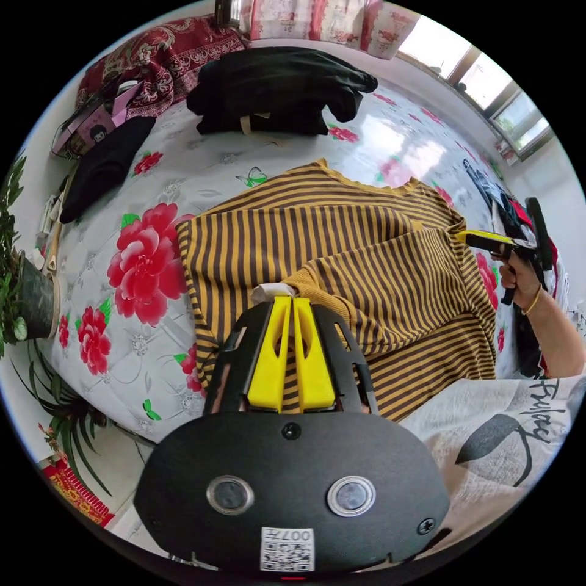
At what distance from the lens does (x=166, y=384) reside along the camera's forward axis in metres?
0.222

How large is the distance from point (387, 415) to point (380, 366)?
9.4 centimetres

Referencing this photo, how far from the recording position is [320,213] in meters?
0.283

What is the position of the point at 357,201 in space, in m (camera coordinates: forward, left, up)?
(0.309, -0.128, 0.200)

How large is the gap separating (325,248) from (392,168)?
14.94 inches

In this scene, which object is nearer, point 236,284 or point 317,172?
point 236,284

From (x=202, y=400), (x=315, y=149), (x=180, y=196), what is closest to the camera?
(x=202, y=400)

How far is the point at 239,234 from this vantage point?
25.9cm

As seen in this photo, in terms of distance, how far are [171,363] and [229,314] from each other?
0.464ft

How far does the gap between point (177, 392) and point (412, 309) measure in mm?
450

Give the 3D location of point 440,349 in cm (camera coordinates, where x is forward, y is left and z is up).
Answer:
(28.5, -31.8, -11.4)

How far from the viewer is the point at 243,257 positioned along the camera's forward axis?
25.1cm

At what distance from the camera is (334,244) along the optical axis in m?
0.281

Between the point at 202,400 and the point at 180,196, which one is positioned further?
the point at 180,196

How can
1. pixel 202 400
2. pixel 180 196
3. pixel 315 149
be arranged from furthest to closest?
1. pixel 315 149
2. pixel 180 196
3. pixel 202 400

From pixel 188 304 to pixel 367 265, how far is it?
310 millimetres

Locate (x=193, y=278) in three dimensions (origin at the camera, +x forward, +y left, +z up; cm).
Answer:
(23.4, 15.6, 2.9)

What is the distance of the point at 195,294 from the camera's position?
0.231 m

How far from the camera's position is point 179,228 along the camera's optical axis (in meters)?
0.233

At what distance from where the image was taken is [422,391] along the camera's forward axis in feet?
0.822

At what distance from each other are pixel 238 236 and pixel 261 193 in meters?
0.102

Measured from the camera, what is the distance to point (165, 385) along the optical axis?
221mm
